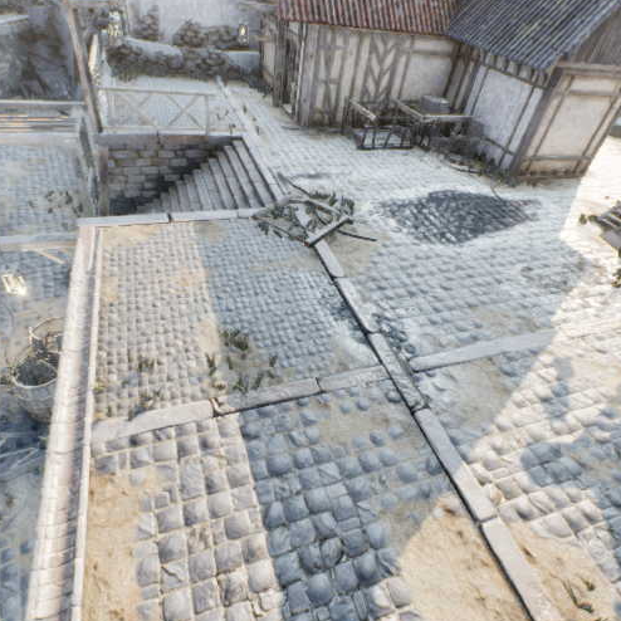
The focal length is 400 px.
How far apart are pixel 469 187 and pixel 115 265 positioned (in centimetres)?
931

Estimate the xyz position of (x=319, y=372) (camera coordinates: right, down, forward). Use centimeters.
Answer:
(13, 88, 577)

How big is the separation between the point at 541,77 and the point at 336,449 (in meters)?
11.1

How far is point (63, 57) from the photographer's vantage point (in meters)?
20.0

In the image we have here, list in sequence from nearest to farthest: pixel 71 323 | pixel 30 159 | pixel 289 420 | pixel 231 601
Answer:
pixel 231 601
pixel 289 420
pixel 71 323
pixel 30 159

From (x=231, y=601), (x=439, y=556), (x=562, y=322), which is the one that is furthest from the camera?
(x=562, y=322)

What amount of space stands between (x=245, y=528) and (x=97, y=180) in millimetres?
14330

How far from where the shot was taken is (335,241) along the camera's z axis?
8276 millimetres

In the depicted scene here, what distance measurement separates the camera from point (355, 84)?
497 inches

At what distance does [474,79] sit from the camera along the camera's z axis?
12.6 m

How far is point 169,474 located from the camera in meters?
4.45

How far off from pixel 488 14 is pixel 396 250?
8.73m

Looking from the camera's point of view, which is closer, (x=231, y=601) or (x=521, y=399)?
(x=231, y=601)

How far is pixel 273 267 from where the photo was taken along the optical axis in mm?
7441

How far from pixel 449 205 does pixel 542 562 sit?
8.02 m

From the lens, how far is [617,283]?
27.0 ft

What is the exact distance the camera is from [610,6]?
350 inches

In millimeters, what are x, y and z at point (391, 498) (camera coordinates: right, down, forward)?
(901, 2088, 4570)

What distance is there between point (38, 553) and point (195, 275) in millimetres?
4333

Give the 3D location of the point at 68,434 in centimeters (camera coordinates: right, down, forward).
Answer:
(-275, 140, 461)

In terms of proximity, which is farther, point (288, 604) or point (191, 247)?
point (191, 247)

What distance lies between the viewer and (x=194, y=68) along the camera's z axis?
16011mm

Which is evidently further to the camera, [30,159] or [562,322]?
[30,159]
